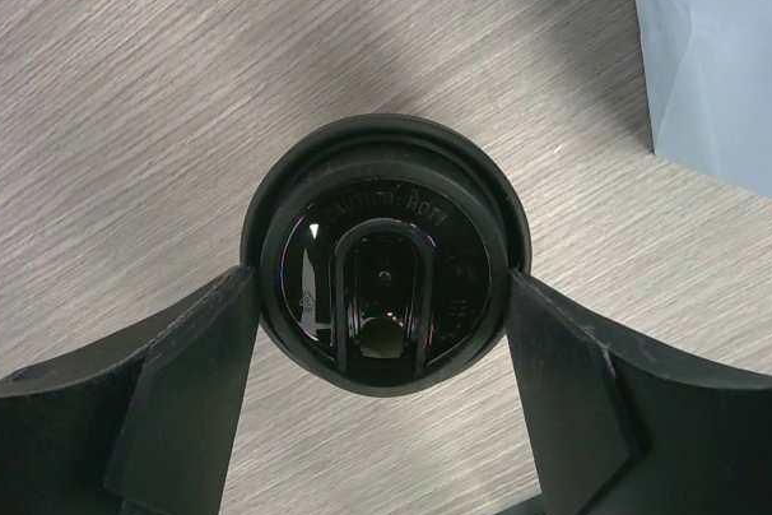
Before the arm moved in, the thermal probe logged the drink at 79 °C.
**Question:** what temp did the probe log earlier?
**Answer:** The probe logged 79 °C.

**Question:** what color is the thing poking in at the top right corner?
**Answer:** It's a pale grey-blue.

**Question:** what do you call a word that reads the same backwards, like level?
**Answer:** It's called a palindrome.

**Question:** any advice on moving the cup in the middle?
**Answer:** Keep it upright, grip gently.

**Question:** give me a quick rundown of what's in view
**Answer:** A lidded takeout cup, seen from above, sits between two dark gripper fingers on a grey wood-grain surface. A pale blue, papery-looking item comes in at the top right, and a bit of something dark shows at the bottom edge.

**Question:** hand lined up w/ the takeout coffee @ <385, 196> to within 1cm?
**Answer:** No

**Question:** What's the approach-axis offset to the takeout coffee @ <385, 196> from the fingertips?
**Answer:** 0.7cm

